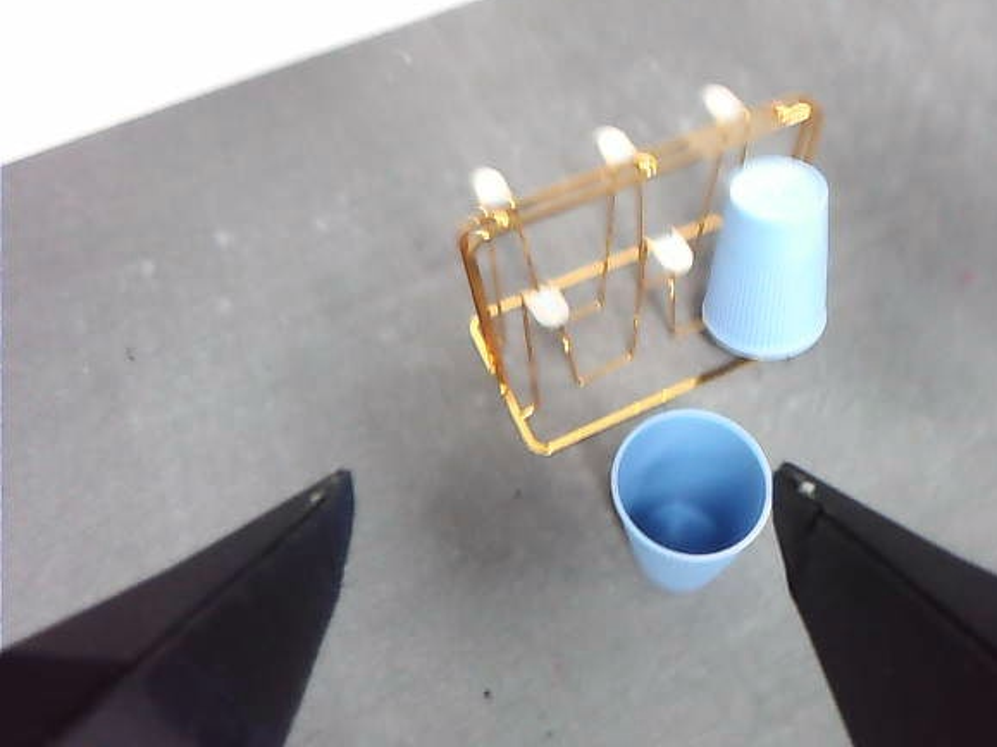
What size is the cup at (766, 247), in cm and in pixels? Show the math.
Physical size ≈ 13.3 cm
Opposite edges: (763, 359), (769, 157)
Size in pixels = √((769 − 763)² + (359 − 157)²) = 202 px
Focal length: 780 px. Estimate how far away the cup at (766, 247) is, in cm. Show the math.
Depth = focal length × physical size / size in pixels = 780 × 13.3 / 202 = 51.4 cm
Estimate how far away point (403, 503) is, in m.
0.529
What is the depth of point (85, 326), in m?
0.627
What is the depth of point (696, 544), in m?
0.501
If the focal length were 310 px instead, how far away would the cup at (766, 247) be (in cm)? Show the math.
Depth = focal length × physical size / size in pixels = 310 × 13.3 / 202 = 20.4 cm
